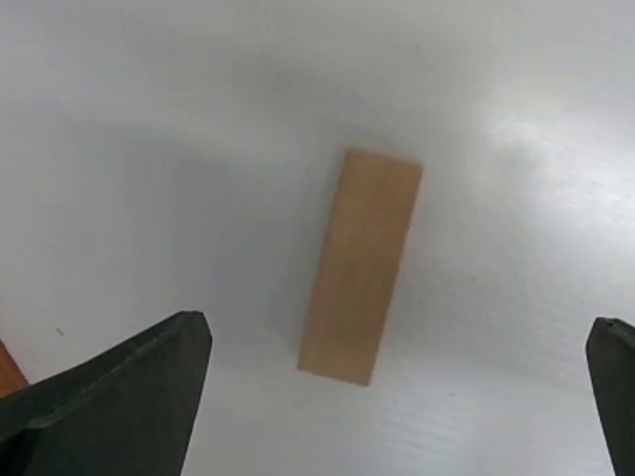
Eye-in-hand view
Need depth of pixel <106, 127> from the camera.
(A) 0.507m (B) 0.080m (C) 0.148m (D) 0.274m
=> D
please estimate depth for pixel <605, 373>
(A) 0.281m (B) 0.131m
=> B
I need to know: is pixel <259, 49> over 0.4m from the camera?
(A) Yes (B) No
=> B
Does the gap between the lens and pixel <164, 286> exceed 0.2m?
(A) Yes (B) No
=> A
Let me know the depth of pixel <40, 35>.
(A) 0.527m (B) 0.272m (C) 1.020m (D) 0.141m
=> B
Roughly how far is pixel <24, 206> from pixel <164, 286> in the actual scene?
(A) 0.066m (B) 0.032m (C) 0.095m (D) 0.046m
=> A
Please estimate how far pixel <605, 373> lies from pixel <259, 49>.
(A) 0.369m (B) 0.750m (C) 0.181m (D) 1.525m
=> C
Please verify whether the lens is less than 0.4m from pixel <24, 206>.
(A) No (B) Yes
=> B
